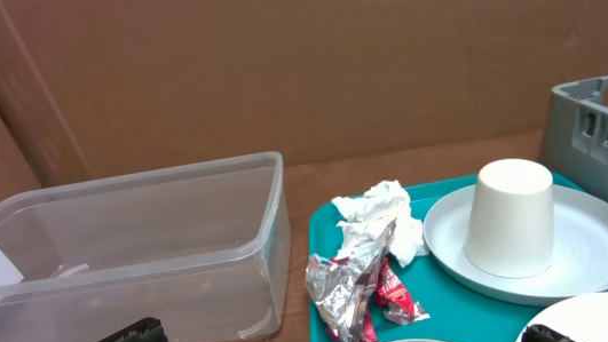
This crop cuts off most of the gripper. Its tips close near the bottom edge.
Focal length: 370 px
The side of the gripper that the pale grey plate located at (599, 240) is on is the right.
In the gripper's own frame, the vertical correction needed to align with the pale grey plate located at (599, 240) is 109mm down.
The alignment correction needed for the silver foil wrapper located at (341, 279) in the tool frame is 2mm left and 107mm down.
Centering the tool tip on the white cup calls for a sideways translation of 137mm right.
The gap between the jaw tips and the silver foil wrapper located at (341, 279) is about 198mm.
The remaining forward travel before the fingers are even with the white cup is 192mm.
